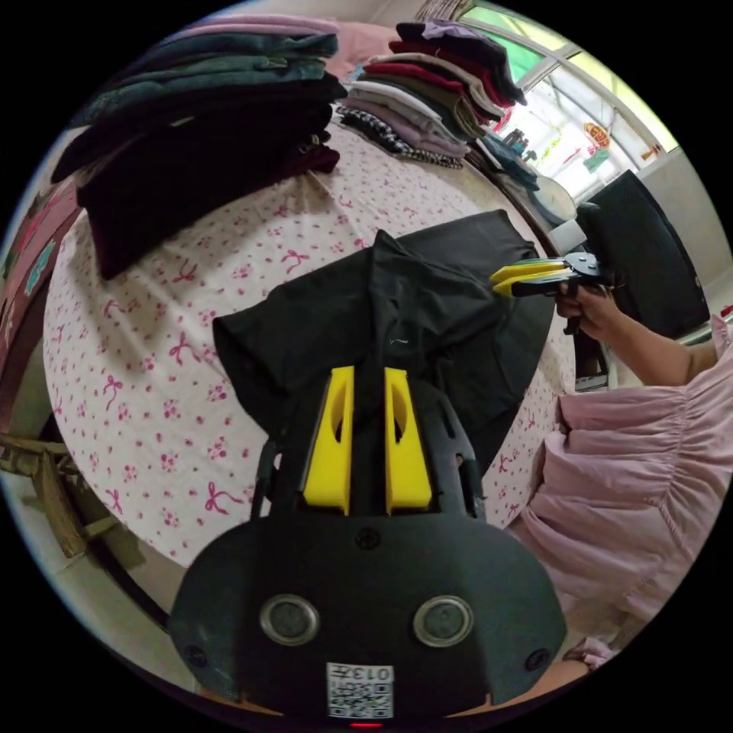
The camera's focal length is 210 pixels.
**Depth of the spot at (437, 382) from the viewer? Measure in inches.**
about 9.4 in

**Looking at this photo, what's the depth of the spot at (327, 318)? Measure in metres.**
about 0.216 m

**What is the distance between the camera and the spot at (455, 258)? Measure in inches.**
about 13.0 in

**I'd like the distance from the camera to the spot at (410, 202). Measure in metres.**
about 0.343 m

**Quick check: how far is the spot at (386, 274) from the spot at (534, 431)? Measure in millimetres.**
about 371 mm

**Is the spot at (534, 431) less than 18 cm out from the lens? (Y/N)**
N

